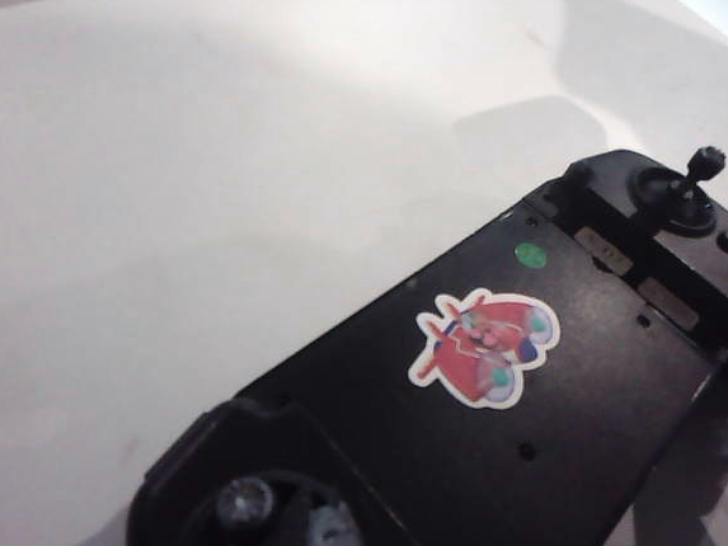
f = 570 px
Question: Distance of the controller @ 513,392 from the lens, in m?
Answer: 0.149 m

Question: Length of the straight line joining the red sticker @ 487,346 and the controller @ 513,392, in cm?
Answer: 1.4 cm

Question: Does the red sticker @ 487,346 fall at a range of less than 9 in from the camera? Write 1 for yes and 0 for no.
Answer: 1

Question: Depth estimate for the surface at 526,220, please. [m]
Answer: 0.190 m

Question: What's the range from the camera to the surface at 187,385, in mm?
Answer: 158 mm

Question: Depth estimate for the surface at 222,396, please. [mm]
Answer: 158 mm

